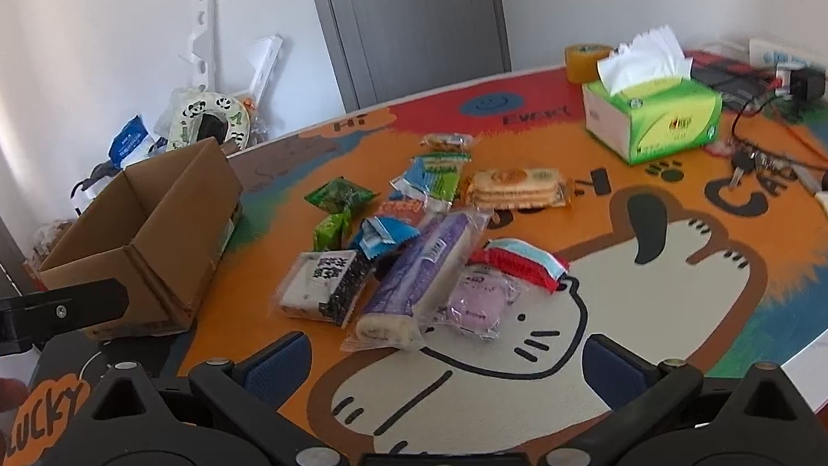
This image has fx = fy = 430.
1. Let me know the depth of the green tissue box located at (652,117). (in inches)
14.2 in.
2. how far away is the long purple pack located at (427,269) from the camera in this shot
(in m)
0.279 m.
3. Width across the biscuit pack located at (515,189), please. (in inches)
1.4 in.
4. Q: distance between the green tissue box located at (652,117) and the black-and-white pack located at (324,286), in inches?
12.8 in.
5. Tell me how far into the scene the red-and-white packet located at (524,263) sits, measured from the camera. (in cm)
28.8 cm.
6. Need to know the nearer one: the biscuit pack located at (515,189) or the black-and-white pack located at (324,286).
The black-and-white pack.
